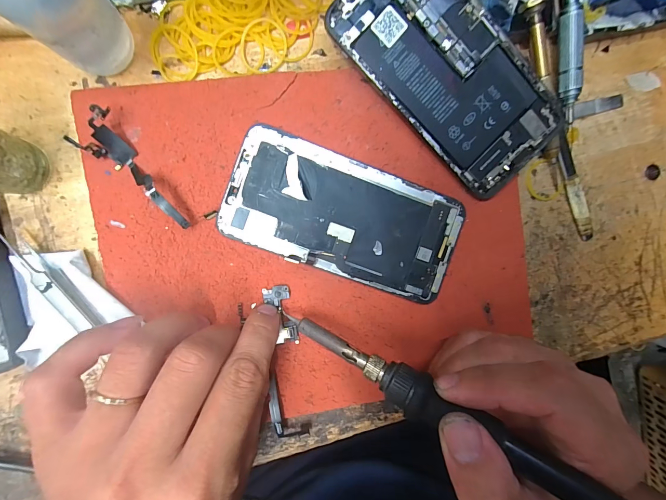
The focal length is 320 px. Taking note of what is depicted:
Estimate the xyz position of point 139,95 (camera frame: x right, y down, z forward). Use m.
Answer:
(-0.106, -0.085, 0.175)

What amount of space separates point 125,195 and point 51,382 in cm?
9.8

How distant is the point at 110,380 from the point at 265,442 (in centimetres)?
10.9

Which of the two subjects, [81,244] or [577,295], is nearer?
[81,244]

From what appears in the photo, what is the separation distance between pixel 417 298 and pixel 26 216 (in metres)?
0.228

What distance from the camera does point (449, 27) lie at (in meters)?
0.176

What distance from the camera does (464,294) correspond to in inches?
8.11

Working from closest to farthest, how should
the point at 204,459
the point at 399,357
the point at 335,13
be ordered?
1. the point at 204,459
2. the point at 335,13
3. the point at 399,357

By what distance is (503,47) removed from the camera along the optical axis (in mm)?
180

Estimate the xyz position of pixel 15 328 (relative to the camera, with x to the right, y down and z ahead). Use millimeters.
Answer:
(-171, 42, 172)

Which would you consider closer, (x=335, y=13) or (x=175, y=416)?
(x=175, y=416)

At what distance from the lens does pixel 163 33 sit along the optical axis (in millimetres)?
176

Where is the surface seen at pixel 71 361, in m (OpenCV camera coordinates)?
(-0.107, 0.046, 0.131)

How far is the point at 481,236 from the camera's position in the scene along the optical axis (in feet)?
0.677

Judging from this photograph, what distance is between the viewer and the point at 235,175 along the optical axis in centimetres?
18.3

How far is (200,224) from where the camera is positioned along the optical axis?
0.606 ft

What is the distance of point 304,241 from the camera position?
0.622 ft

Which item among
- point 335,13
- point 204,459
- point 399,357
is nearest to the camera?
point 204,459

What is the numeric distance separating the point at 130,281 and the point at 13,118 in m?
0.105

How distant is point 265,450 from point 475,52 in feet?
0.879

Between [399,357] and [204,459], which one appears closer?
[204,459]

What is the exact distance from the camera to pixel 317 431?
0.204 metres

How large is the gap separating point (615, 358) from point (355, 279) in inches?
18.56
